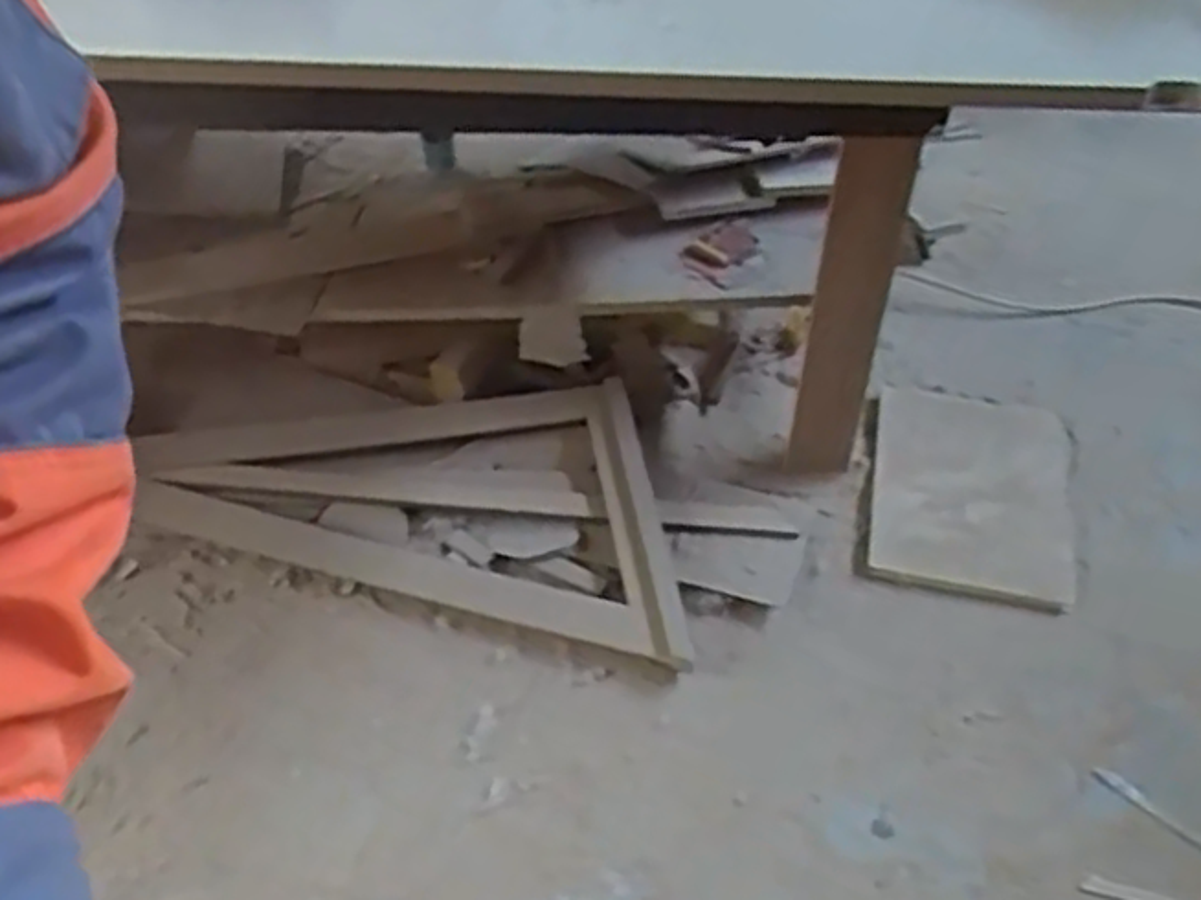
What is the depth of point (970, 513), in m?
1.632
